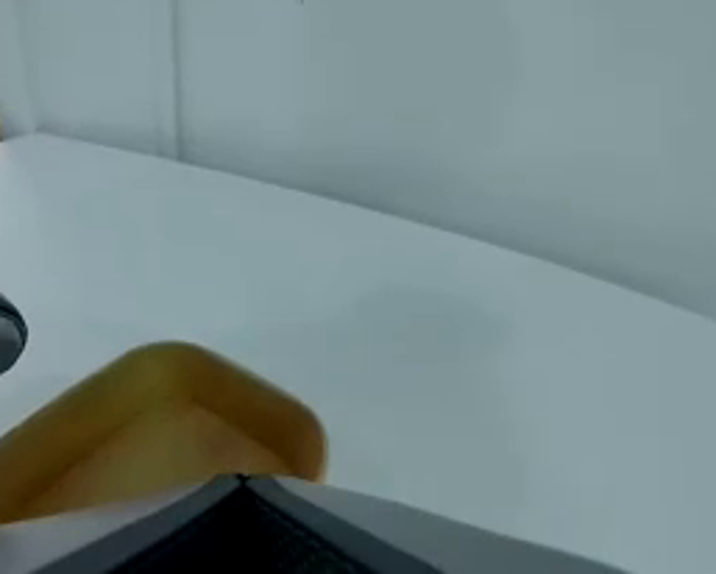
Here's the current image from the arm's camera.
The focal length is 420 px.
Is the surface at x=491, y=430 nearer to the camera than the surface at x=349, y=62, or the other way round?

Going with the surface at x=491, y=430.

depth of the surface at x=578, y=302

38.0 centimeters or so.

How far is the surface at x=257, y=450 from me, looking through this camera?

It's 20.0 centimeters away.

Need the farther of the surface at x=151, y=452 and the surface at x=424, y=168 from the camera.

It's the surface at x=424, y=168.

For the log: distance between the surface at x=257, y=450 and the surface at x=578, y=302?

Close to 31.4 centimeters.

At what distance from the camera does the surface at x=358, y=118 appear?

Maybe 47.6 centimeters.

